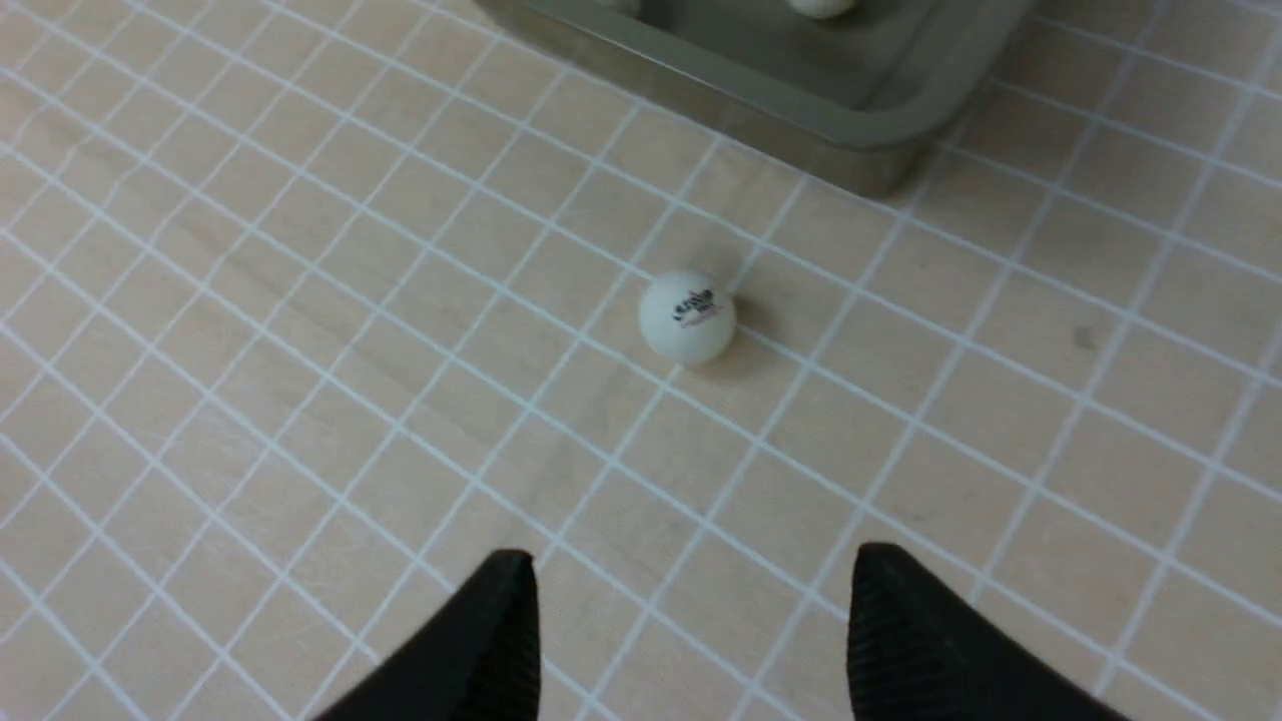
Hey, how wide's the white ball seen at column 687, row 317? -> 4.0 cm
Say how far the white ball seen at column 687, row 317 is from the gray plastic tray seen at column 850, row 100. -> 14.6 cm
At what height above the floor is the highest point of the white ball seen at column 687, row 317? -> 3.9 cm
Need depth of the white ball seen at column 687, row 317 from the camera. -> 35.9 cm
